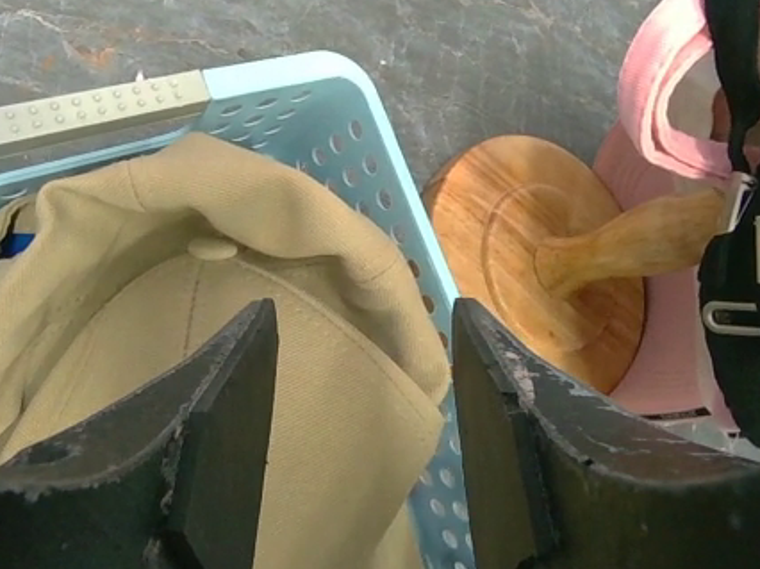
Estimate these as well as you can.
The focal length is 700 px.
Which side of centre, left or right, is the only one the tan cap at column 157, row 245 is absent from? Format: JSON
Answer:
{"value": "right"}
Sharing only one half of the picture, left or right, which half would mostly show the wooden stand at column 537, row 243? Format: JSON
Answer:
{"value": "right"}
